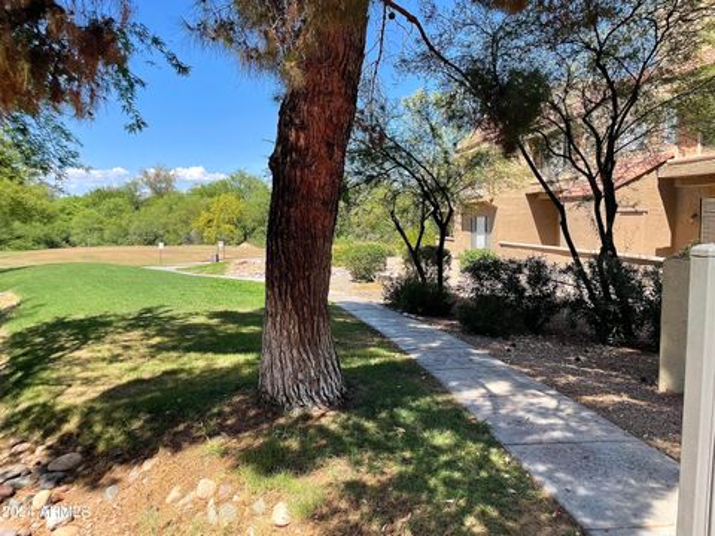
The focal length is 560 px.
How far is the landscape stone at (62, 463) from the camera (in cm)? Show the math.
Endpoints: (46, 468), (82, 457)
Real size ≈ 30.7 cm
Apparent size = √((82 − 46)² + (468 − 457)²) = 38 px
Distance = focal length × real size / apparent size = 560 × 30.7 / 38 = 452.4 cm
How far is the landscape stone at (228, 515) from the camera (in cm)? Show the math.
Endpoints: (227, 502), (227, 525)
Real size ≈ 13.9 cm
Apparent size = 525 − 502 = 23 px
Distance = focal length × real size / apparent size = 560 × 13.9 / 23 = 338.4 cm
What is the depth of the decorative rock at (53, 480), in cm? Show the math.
Endpoints: (39, 478), (64, 478)
Real size ≈ 19.9 cm
Apparent size = 64 − 39 = 25 px
Distance = focal length × real size / apparent size = 560 × 19.9 / 25 = 445.8 cm
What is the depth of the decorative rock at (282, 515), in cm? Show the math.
Endpoints: (280, 501), (280, 527)
Real size ≈ 14.7 cm
Apparent size = 527 − 501 = 26 px
Distance = focal length × real size / apparent size = 560 × 14.7 / 26 = 316.6 cm
